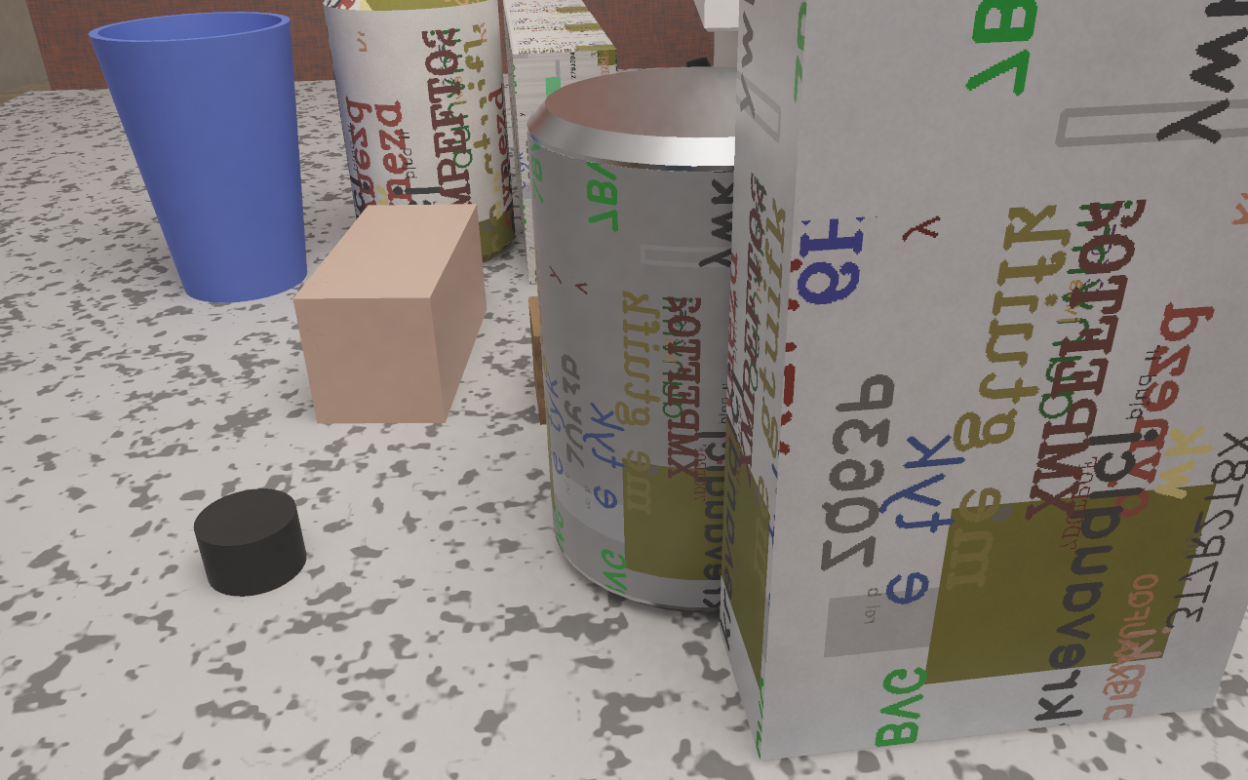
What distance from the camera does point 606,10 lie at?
0.84 meters

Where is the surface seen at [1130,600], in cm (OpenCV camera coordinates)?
(9.4, 3.9, 18.5)

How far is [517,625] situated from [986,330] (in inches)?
5.00

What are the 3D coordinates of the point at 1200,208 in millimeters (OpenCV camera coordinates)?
(85, -27, 148)

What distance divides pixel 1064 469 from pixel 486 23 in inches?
11.73

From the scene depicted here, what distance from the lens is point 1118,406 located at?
0.16 meters

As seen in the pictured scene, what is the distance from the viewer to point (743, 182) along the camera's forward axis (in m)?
0.17

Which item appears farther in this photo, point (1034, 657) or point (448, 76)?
point (448, 76)

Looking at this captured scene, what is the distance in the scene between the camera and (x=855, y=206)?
5.56 inches

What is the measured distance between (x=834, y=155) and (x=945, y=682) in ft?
0.35

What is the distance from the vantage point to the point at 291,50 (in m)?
0.38

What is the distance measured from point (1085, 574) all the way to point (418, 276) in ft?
0.67

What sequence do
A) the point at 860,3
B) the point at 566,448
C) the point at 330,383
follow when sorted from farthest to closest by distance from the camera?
the point at 330,383 > the point at 566,448 > the point at 860,3

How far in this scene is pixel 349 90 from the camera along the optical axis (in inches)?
15.35

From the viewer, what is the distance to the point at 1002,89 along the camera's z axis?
136 mm

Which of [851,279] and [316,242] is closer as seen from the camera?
[851,279]

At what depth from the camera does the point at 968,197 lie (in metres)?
0.14
